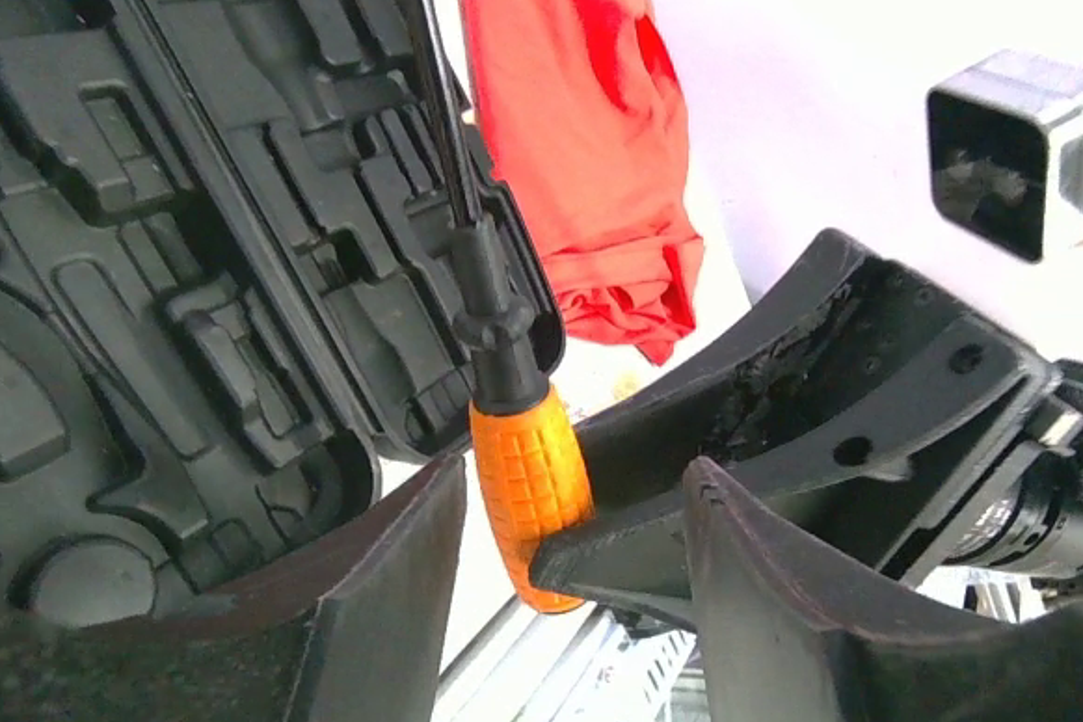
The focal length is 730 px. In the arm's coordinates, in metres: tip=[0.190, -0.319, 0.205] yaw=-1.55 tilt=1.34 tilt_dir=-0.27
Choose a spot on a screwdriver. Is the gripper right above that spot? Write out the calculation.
Screwdriver: at (536, 490)
Going straight down, the gripper lands at: (193, 532)
Gap right in the picture ≈ 0.008 m
Gap up in the picture ≈ -0.001 m
Picture right, in the arm's axes = (cos(yaw), sin(yaw)) = (cos(-1.55), sin(-1.55)) = (0.021, -1.000)
Picture up, in the arm's axes = (-sin(yaw), cos(yaw)) = (1.000, 0.021)
Move = gap right × picture right + gap up × picture up = 0.008 × (0.021, -1.000) + (-0.001) × (1.000, 0.021) = (-0.001, -0.008) m
New position = tip + move = (0.190, -0.319) + (-0.001, -0.008) = (0.189, -0.327) m
Distance to move = √((-0.001)² + (-0.008)²) = 0.008 m
Lined up (within 0.02 m)? 0.008 < 0.02, so yes
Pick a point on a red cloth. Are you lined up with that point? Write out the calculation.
Red cloth: at (581, 118)
Going straight down, the gripper lands at: (193, 532)
Gap right in the picture ≈ 0.205 m
Gap up in the picture ≈ 0.300 m
Picture right, in the arm's axes = (cos(yaw), sin(yaw)) = (cos(-1.55), sin(-1.55)) = (0.021, -1.000)
Picture up, in the arm's axes = (-sin(yaw), cos(yaw)) = (1.000, 0.021)
Move = gap right × picture right + gap up × picture up = 0.205 × (0.021, -1.000) + 0.300 × (1.000, 0.021) = (0.304, -0.199) m
New position = tip + move = (0.190, -0.319) + (0.304, -0.199) = (0.494, -0.518) m
Distance to move = √(0.304² + (-0.199)²) = 0.363 m
Lined up (within 0.02 m)? 0.363 ≥ 0.02, so no
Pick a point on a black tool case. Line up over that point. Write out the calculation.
Black tool case: at (226, 296)
Going straight down, the gripper lands at: (193, 532)
Gap right in the picture ≈ -0.003 m
Gap up in the picture ≈ 0.089 m
Picture right, in the arm's axes = (cos(yaw), sin(yaw)) = (cos(-1.55), sin(-1.55)) = (0.021, -1.000)
Picture up, in the arm's axes = (-sin(yaw), cos(yaw)) = (1.000, 0.021)
Move = gap right × picture right + gap up × picture up = -0.003 × (0.021, -1.000) + 0.089 × (1.000, 0.021) = (0.089, 0.005) m
New position = tip + move = (0.190, -0.319) + (0.089, 0.005) = (0.279, -0.314) m
Distance to move = √(0.089² + 0.005²) = 0.089 m
Lined up before moving (within 0.02 m)? 0.089 ≥ 0.02, so no
